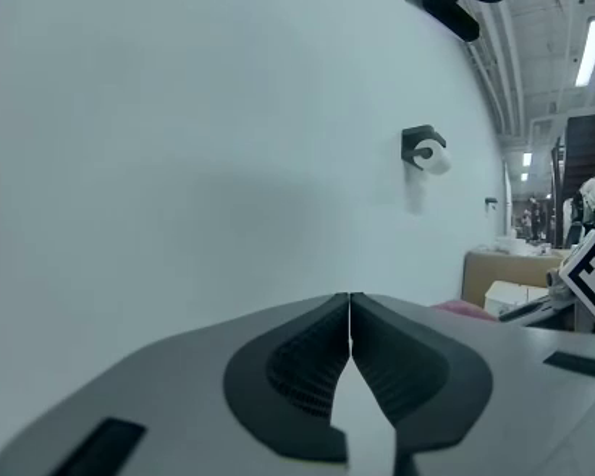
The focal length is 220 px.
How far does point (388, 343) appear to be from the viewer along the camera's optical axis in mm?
78

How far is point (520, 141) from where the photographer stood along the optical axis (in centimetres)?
250.4

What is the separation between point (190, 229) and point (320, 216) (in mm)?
228

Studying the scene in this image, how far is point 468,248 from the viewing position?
3.847 ft

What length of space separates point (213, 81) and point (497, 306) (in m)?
1.167

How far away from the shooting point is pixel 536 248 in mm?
917

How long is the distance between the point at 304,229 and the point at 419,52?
93.5 cm

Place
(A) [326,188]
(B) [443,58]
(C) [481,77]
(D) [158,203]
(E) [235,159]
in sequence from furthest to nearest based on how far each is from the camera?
(C) [481,77]
(B) [443,58]
(A) [326,188]
(E) [235,159]
(D) [158,203]

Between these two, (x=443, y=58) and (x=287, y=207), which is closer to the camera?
(x=287, y=207)

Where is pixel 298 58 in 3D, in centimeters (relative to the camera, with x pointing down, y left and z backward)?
(-33.9, 1.3, -33.5)

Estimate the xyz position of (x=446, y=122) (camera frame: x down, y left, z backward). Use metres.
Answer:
(-0.559, -0.733, -0.820)

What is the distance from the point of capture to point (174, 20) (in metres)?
0.210

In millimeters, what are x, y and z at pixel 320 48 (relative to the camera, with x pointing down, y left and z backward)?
(-400, -32, -357)

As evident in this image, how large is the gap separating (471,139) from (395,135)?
122.3cm

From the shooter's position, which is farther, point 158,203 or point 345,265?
point 345,265

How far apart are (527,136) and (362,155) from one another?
15.115 feet

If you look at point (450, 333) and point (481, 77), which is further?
point (481, 77)

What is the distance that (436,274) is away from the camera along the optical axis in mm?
817

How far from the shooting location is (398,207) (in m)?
0.588

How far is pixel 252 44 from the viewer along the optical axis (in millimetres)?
282

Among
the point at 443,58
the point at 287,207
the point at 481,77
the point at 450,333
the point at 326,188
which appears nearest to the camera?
the point at 450,333

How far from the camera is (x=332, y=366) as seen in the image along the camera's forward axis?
0.097m

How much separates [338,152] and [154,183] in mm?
333
